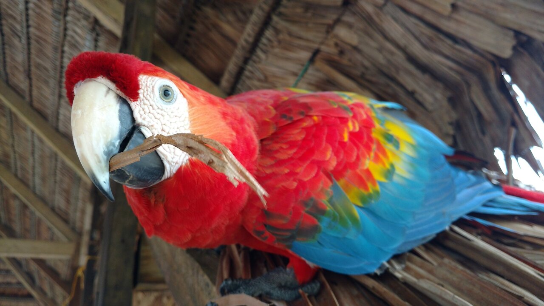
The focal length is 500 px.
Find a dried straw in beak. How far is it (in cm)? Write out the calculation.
Position in the image: (196, 151)
Endpoints: (114, 154), (267, 193)
Apparent size = √((267 − 114)² + (193 − 154)²) = 158 px
Actual size ≈ 12.0 cm
Depth = focal length × actual size ÷ apparent size = 500 × 12.0 ÷ 158 = 38.0 cm
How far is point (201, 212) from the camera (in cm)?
52.0
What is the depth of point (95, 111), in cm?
44.2
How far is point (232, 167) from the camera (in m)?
0.381
